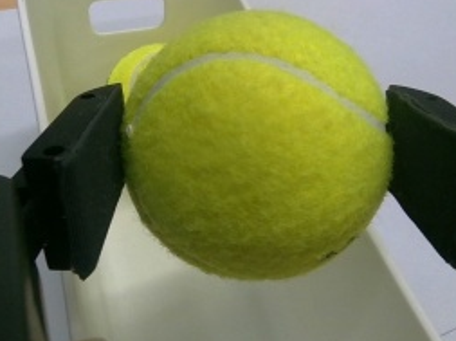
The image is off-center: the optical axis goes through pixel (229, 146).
[request] What are the camera-frame x, y, z coordinates of the yellow-green tennis ball, in cm? The axes are x right, y down, z forward.
[reply] (0.6, -0.1, 8.1)
